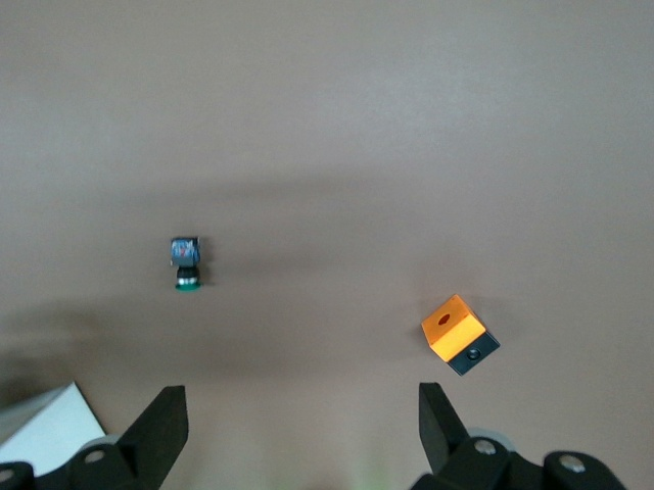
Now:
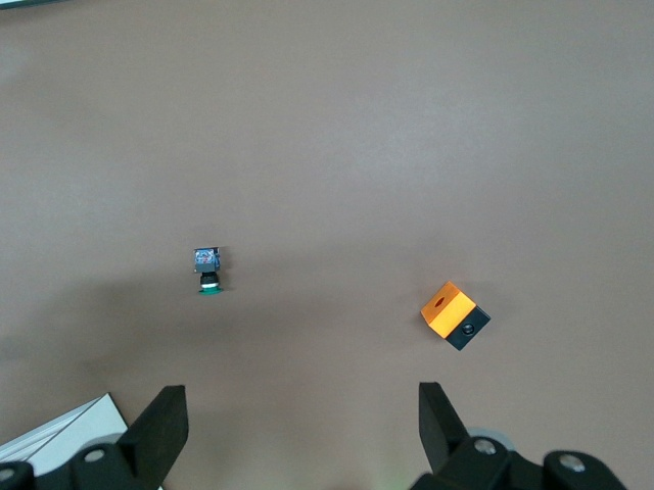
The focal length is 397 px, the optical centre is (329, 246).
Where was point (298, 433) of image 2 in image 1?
[279, 436]
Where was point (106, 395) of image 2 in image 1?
[73, 385]
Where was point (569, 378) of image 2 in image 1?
[572, 403]
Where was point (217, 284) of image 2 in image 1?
[196, 279]
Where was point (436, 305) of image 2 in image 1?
[440, 323]
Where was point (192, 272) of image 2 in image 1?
[168, 264]
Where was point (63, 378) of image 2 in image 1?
[24, 364]
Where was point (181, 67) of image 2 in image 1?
[159, 17]
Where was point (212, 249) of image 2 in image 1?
[191, 240]
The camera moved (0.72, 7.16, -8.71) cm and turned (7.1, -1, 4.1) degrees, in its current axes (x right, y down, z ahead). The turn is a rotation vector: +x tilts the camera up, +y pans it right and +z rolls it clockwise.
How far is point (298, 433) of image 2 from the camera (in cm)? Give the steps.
Same point in image 1: (279, 436)
Lens distortion: small
Without the rotation = (279, 436) rotated by (-7.1, 1, -4.1) degrees = (299, 503)
Parallax in y = 503 - 433 = 70 px
Pixels from centre = 503 - 246 = 257 px
Depth = (focal length · move down - pixels from centre · move ahead) / parallax = (397 · 7.16 - 257 · (-8.71)) / 70 = (2842.52 - (-2238.47)) / 70 = 5080.99 / 70 = 72.6 cm
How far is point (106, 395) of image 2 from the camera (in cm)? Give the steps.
Same point in image 1: (73, 385)
Lens distortion: small
Without the rotation = (73, 385) rotated by (-7.1, 1, -4.1) degrees = (81, 460)
Parallax in y = 460 - 395 = 65 px
Pixels from centre = 460 - 246 = 214 px
Depth = (focal length · move down - pixels from centre · move ahead) / parallax = (397 · 7.16 - 214 · (-8.71)) / 65 = (2842.52 - (-1863.94)) / 65 = 4706.46 / 65 = 72.4 cm
